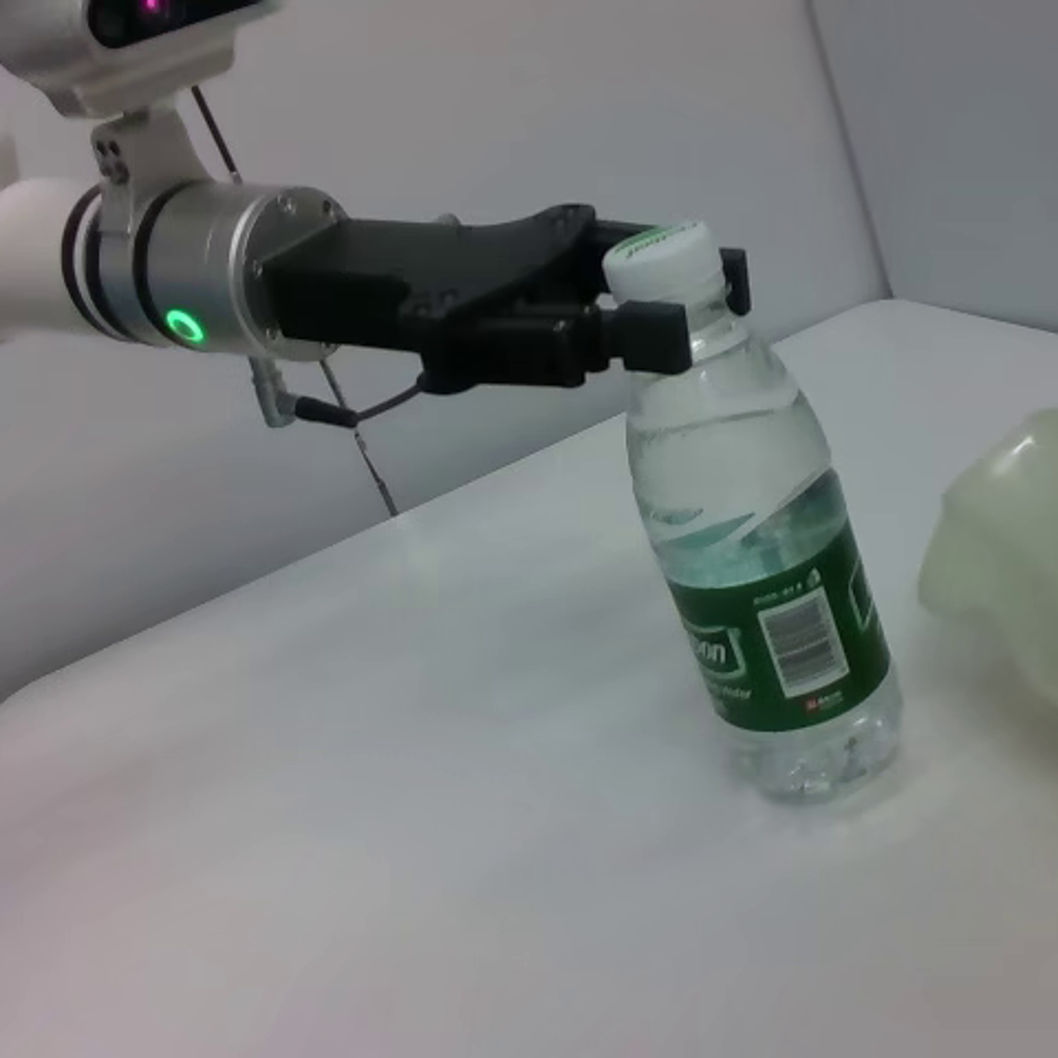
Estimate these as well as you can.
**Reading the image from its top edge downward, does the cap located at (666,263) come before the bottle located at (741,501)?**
yes

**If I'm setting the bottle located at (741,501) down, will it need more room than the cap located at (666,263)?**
yes

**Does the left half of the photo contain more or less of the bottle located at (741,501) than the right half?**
less

